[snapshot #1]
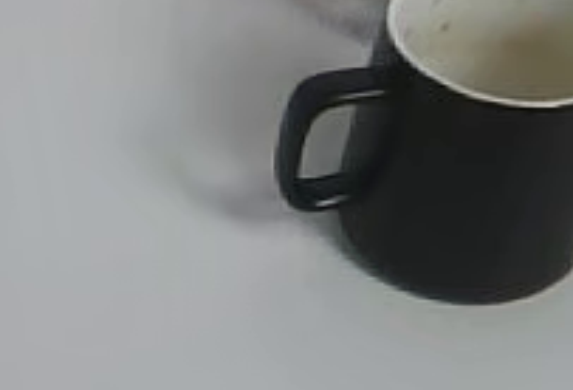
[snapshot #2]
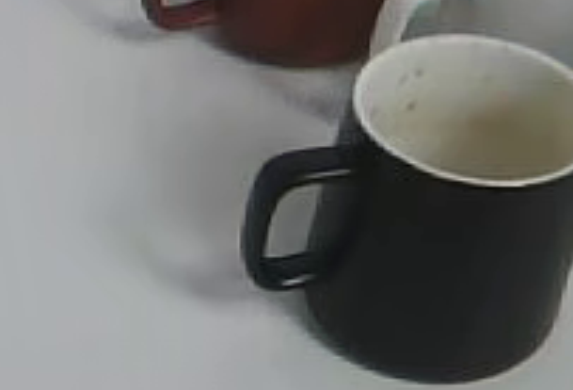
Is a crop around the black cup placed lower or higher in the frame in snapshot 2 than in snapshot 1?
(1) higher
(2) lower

2

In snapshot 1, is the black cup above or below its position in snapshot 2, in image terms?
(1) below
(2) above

2

